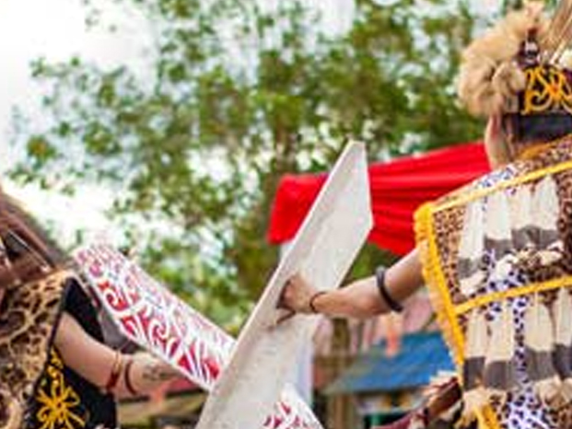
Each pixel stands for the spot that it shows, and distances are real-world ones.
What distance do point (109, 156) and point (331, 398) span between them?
518 cm

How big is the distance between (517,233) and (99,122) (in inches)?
1041

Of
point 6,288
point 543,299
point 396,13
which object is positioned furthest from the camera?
point 396,13

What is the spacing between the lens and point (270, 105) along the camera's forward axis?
2970cm

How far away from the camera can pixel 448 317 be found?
5.56 meters

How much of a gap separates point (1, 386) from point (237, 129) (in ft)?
80.8

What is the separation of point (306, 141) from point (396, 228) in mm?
14457

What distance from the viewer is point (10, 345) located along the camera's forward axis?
631 cm

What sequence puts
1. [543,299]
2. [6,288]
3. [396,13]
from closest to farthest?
[543,299] → [6,288] → [396,13]

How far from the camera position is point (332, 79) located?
99.4 feet

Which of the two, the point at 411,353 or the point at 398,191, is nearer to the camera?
the point at 398,191

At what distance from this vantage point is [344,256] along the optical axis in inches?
235

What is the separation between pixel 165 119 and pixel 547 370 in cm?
2621

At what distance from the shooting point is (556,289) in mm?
5319

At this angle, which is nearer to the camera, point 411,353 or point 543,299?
point 543,299

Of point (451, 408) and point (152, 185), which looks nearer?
point (451, 408)

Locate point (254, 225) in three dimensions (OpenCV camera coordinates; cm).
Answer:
(-44, 15, 3160)

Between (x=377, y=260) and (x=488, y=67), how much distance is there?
26.2 meters

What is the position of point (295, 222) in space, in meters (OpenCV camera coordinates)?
(0.07, 0.06, 17.47)

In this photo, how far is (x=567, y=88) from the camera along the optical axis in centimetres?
552

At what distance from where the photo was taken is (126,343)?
23938 millimetres

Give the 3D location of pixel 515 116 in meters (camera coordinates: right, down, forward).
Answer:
(0.56, -0.24, 5.51)

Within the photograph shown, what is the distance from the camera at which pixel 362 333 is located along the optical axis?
36167mm
